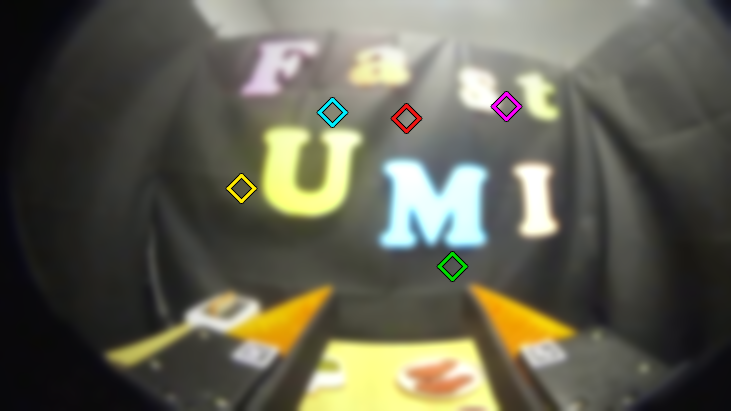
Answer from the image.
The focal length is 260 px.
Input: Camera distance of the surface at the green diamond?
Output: Close to 72.5 cm.
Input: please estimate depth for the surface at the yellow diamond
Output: Approximately 75.3 cm.
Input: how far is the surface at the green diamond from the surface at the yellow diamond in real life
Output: Somewhere around 70.2 cm.
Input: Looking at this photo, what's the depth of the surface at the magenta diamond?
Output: The depth is 79.4 cm.
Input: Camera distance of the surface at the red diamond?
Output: I'd estimate 78.1 cm.
